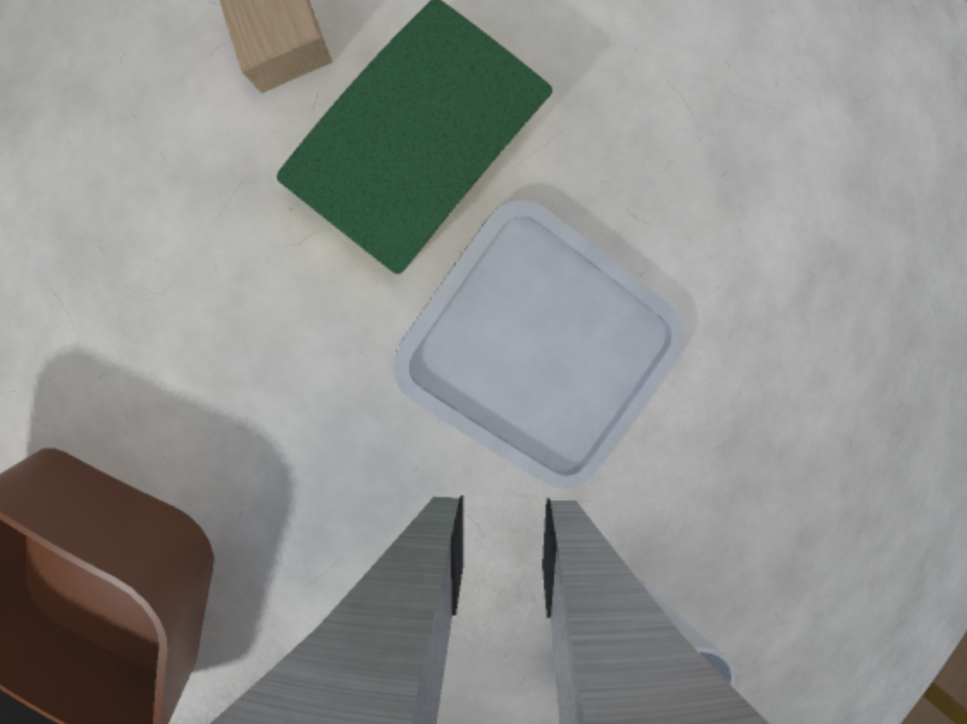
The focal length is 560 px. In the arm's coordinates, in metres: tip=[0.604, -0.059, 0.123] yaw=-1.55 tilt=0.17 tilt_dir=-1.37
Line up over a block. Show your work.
Block: pixel (272, 24)
Going straight down, the gripper lands at: (448, 361)
Offset right in the image ≈ -0.090 m
Offset up in the image ≈ 0.163 m
Image right, in the arm's axes = (cos(yaw), sin(yaw)) = (cos(-1.55), sin(-1.55)) = (0.021, -1.000)
Image up, in the arm's axes = (-sin(yaw), cos(yaw)) = (1.000, 0.021)
Move = offset right × image right + offset up × image up = -0.090 × (0.021, -1.000) + 0.163 × (1.000, 0.021) = (0.161, 0.093) m
Target = tip + move = (0.604, -0.059) + (0.161, 0.093) = (0.765, 0.034) m
Length of the move = √(0.161² + 0.093²) = 0.186 m
Lined up before moving (within 0.02 m)? 0.186 ≥ 0.02, so no
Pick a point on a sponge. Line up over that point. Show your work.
Sponge: pixel (413, 134)
Going straight down, the gripper lands at: (448, 361)
Offset right in the image ≈ -0.021 m
Offset up in the image ≈ 0.107 m
Image right, in the arm's axes = (cos(yaw), sin(yaw)) = (cos(-1.55), sin(-1.55)) = (0.021, -1.000)
Image up, in the arm's axes = (-sin(yaw), cos(yaw)) = (1.000, 0.021)
Move = offset right × image right + offset up × image up = -0.021 × (0.021, -1.000) + 0.107 × (1.000, 0.021) = (0.107, 0.023) m
Target = tip + move = (0.604, -0.059) + (0.107, 0.023) = (0.711, -0.036) m
Length of the move = √(0.107² + 0.023²) = 0.109 m
Lined up before moving (within 0.02 m)? 0.109 ≥ 0.02, so no
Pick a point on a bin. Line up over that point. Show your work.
Bin: pixel (74, 614)
Going straight down, the gripper lands at: (448, 361)
Offset right in the image ≈ -0.266 m
Offset up in the image ≈ -0.183 m
Image right, in the arm's axes = (cos(yaw), sin(yaw)) = (cos(-1.55), sin(-1.55)) = (0.021, -1.000)
Image up, in the arm's axes = (-sin(yaw), cos(yaw)) = (1.000, 0.021)
Move = offset right × image right + offset up × image up = -0.266 × (0.021, -1.000) + (-0.183) × (1.000, 0.021) = (-0.189, 0.262) m
Target = tip + move = (0.604, -0.059) + (-0.189, 0.262) = (0.415, 0.203) m
Length of the move = √((-0.189)² + 0.262²) = 0.323 m
Lined up before moving (within 0.02 m)? 0.323 ≥ 0.02, so no
